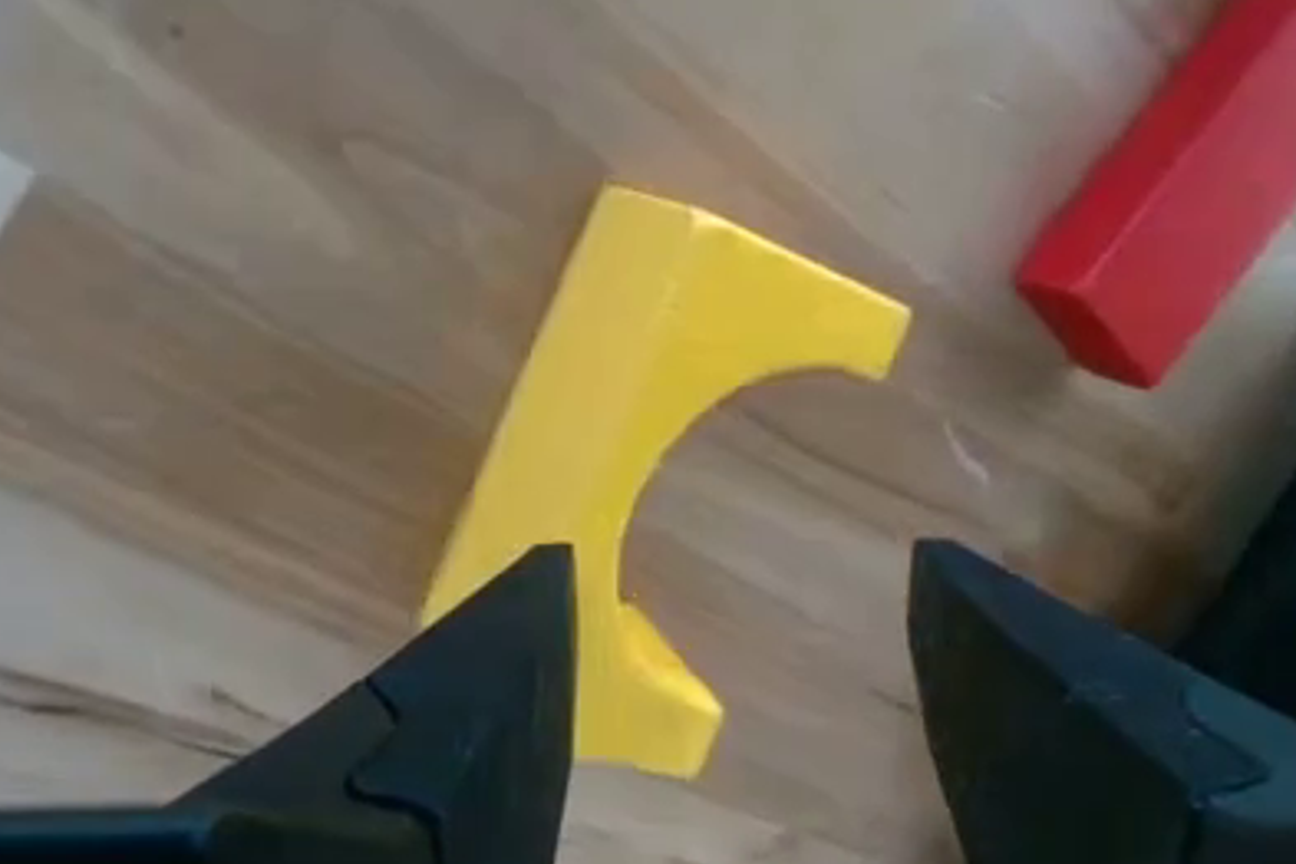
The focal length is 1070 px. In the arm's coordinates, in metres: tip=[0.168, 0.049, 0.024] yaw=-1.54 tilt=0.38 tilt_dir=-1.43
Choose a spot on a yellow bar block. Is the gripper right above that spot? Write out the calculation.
Yellow bar block: pixel (694, 311)
Spot straight below the gripper: (614, 440)
Error right in the image ~ -0.001 m
Error up in the image ~ 0.025 m
Image right, in the arm's axes = (cos(yaw), sin(yaw)) = (cos(-1.54), sin(-1.54)) = (0.031, -1.000)
Image up, in the arm's axes = (-sin(yaw), cos(yaw)) = (1.000, 0.031)
Move = error right * image right + error up * image up = -0.001 * (0.031, -1.000) + 0.025 * (1.000, 0.031) = (0.025, 0.002) m
Goal = tip + move = (0.168, 0.049) + (0.025, 0.002) = (0.193, 0.051) m
Length of the move = sqrt(0.025**2 + 0.002**2) = 0.025 m
Lined up (within 0.02 m)? 0.025 >= 0.02, so no
